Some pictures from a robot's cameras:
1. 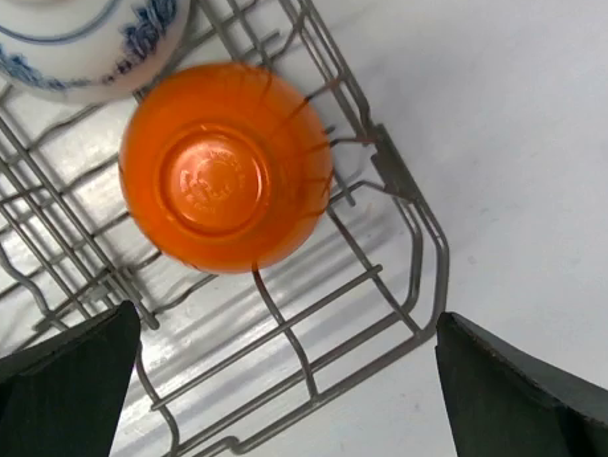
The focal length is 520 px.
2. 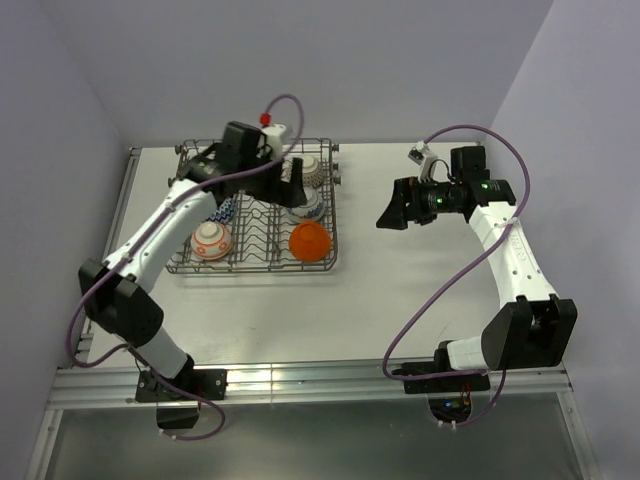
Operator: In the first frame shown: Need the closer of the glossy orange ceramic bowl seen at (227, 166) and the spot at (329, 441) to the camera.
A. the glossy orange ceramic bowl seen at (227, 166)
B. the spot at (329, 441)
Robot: A.
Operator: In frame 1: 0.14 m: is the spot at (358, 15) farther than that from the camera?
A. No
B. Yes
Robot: B.
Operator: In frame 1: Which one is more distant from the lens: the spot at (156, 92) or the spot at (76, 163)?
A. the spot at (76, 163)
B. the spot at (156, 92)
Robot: A.
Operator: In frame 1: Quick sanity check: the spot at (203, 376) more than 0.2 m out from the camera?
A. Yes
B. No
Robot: A.
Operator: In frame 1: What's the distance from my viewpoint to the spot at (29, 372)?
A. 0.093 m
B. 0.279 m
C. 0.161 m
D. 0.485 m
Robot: A.
